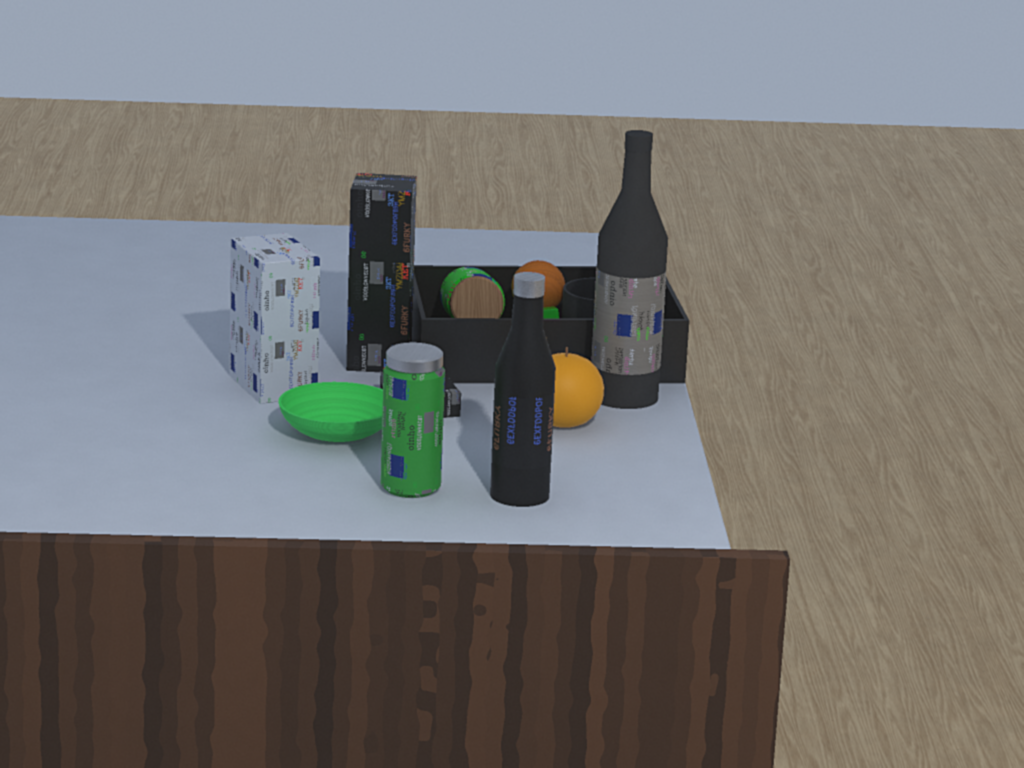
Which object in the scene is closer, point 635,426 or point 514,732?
point 514,732

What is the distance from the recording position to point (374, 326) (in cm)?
314.6

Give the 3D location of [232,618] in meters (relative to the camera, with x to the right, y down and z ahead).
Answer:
(-0.239, 0.200, 2.408)

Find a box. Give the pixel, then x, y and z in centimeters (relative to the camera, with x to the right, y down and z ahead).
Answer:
[380,268], at (-14.6, -12.8, 312.3)

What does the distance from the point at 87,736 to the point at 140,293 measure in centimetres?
104.6

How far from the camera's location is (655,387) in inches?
121.93

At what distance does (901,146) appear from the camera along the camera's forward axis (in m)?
7.396

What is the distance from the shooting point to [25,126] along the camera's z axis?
7.223 meters

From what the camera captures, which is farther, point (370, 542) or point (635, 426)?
point (635, 426)

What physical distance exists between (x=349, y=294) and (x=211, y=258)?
1.496ft

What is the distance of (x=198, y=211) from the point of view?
6.564 meters

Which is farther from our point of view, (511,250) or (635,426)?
(511,250)

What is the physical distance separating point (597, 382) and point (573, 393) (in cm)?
3.4

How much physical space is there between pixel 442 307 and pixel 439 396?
1.762 feet

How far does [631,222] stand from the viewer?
302.5 cm

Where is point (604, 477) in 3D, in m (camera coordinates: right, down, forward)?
(0.095, 0.096, 2.891)

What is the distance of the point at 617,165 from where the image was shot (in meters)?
7.101

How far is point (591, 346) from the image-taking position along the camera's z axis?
314.5cm
